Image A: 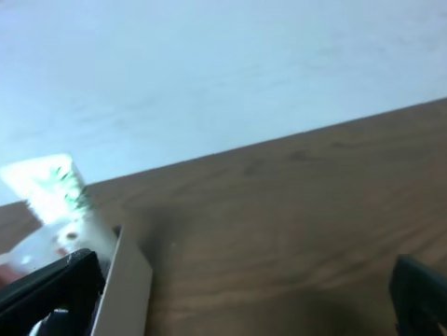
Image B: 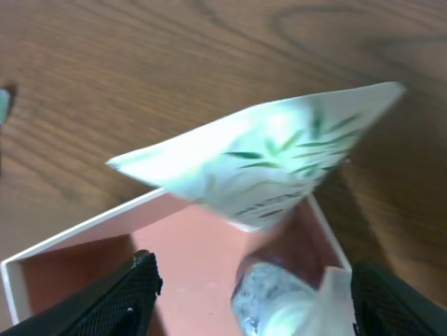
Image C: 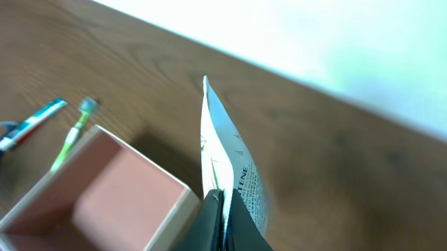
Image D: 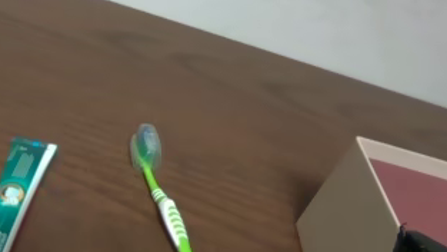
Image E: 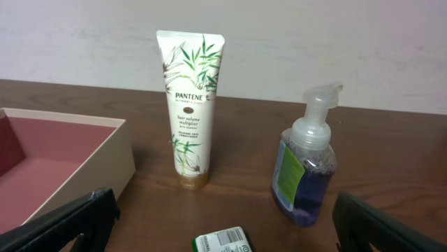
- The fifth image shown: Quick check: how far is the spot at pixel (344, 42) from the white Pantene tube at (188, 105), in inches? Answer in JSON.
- {"result_in": 17.7}
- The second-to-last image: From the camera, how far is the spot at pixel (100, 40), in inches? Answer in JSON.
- {"result_in": 19.6}
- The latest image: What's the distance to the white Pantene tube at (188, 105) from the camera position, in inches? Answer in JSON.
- {"result_in": 10.5}
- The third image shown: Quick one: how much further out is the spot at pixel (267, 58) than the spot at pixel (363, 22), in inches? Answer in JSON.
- {"result_in": 6.5}
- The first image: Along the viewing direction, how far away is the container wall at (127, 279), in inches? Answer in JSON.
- {"result_in": 13.5}
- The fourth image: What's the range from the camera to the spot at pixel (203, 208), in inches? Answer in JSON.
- {"result_in": 14.0}
